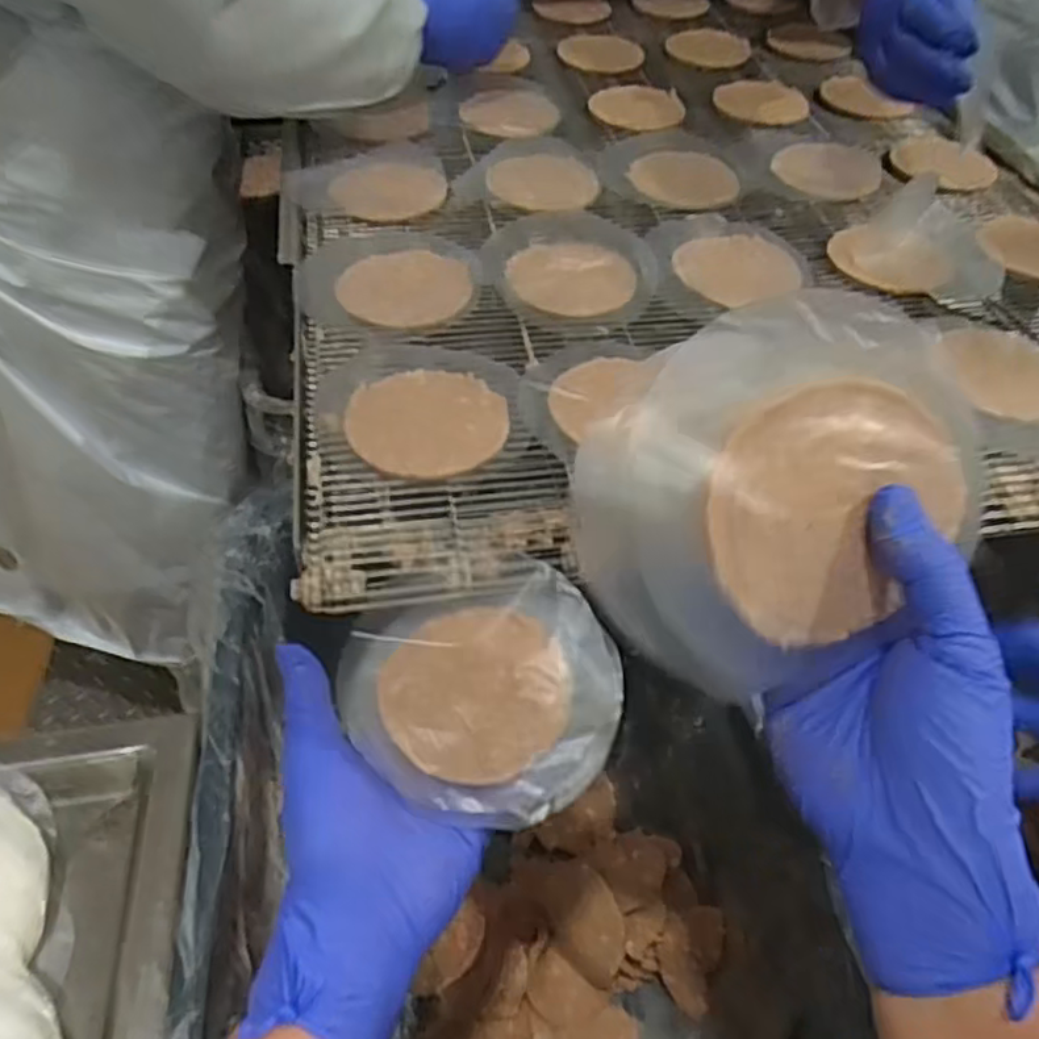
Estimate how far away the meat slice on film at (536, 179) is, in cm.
64.3
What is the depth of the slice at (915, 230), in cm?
58.8
